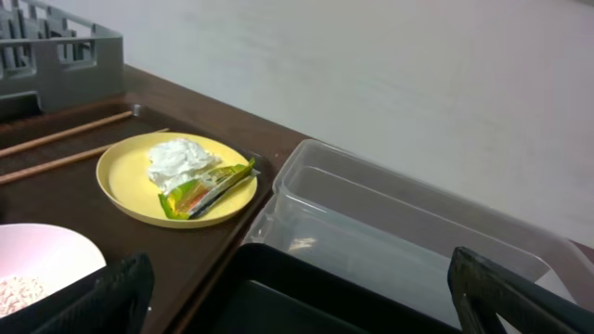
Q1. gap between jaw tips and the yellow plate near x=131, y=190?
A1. 12.0 inches.

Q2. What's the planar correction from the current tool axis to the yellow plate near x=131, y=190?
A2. Left: 7.3 inches, down: 3.8 inches.

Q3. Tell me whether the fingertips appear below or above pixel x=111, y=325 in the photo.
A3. Above.

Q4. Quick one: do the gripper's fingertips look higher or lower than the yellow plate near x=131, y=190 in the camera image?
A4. Lower.

